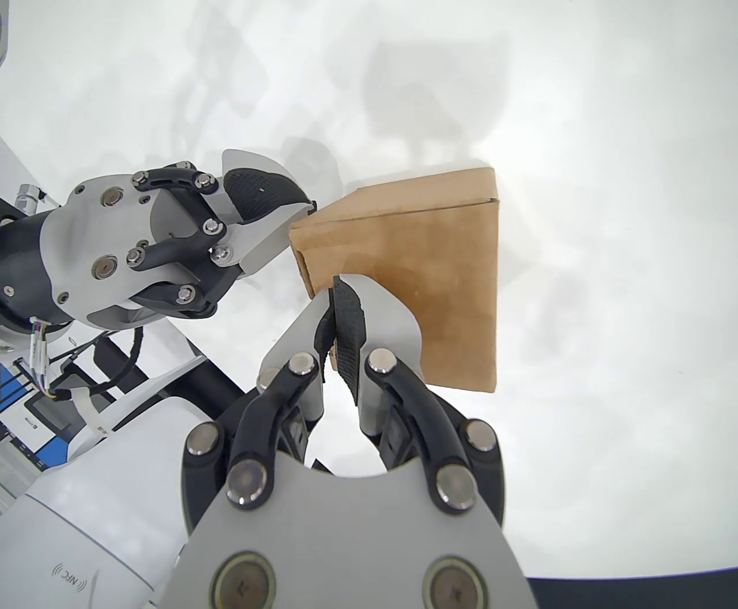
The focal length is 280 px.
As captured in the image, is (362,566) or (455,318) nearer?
(362,566)

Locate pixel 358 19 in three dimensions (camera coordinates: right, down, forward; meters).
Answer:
(-0.001, -0.141, 0.135)

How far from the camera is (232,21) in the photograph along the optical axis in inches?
6.05

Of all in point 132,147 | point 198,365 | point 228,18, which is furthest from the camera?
point 198,365

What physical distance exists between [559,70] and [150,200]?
0.662ft

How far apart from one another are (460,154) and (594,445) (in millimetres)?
252

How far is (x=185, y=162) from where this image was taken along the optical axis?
0.484 feet

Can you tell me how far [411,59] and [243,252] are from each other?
0.130 m

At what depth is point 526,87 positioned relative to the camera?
0.126 m

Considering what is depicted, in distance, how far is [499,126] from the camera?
13.8cm

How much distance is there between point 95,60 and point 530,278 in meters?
0.363

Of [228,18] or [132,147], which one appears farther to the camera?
[132,147]

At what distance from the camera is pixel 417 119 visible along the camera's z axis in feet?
0.491

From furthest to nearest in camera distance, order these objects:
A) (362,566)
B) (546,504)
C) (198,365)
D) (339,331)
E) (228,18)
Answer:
(198,365), (546,504), (228,18), (339,331), (362,566)

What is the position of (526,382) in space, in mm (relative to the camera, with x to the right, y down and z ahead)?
(127, 69, 208)

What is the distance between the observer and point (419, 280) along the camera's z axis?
0.355 ft

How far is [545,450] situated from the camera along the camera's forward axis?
23.5 centimetres

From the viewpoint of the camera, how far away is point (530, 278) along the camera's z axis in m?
0.170

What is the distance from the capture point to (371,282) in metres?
0.108

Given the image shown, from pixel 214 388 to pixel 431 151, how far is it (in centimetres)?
71.3

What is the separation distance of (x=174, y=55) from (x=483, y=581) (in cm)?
28.9

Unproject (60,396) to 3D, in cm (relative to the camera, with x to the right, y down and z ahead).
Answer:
(-16.3, 5.6, 13.8)

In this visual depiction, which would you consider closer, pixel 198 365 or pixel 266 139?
pixel 266 139
